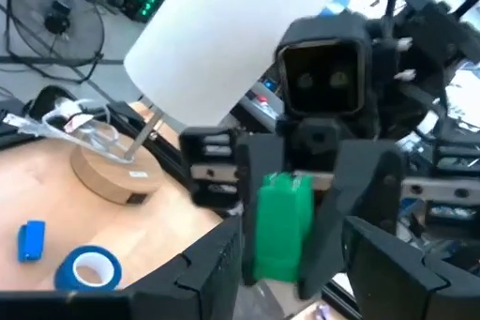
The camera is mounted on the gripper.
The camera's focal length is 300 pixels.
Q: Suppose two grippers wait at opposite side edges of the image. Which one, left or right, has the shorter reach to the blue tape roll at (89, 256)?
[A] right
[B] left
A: B
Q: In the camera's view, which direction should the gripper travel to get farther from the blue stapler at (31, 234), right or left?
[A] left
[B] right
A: B
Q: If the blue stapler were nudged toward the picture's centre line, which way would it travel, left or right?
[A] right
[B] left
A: A
